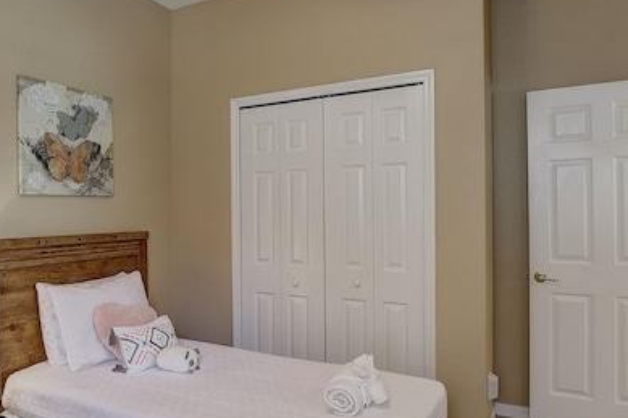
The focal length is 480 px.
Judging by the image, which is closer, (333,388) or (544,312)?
(333,388)

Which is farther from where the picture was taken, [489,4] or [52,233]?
[489,4]

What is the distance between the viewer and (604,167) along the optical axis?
3135 mm

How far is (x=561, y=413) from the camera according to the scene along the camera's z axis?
318cm

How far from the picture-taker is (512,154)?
346 centimetres

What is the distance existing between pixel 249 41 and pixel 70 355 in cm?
233

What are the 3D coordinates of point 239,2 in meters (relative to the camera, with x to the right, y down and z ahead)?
(-0.54, -1.47, 3.39)

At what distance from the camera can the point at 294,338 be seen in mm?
3221

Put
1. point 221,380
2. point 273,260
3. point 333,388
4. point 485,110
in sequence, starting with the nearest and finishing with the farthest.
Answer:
point 333,388, point 221,380, point 485,110, point 273,260

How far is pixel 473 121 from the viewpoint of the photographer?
2756 millimetres

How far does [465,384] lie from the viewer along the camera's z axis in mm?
2761

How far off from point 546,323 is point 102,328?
2739 mm

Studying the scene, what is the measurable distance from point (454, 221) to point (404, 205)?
0.30m

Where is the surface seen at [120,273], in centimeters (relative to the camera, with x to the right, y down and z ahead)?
(-126, 42, 297)

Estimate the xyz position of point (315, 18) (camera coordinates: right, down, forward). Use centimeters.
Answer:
(0, -124, 315)

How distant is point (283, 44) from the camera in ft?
10.6

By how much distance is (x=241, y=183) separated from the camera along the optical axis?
3.39 meters

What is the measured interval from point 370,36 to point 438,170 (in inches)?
36.7

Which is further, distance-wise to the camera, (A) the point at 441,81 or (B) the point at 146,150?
(B) the point at 146,150

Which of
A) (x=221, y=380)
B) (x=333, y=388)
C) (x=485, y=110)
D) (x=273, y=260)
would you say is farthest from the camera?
(x=273, y=260)

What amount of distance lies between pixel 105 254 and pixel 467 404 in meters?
2.34

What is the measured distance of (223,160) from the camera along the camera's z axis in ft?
11.3

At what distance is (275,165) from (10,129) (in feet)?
5.28
